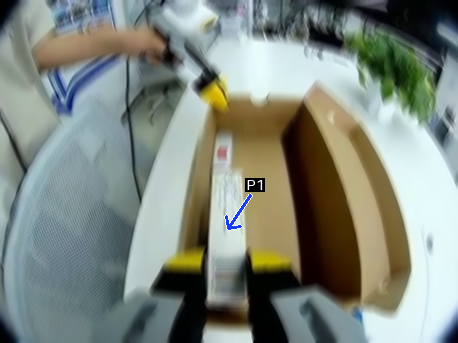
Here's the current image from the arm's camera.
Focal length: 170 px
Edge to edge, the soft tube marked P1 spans 3 centimeters.
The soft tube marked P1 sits 12 centimeters from the camera.
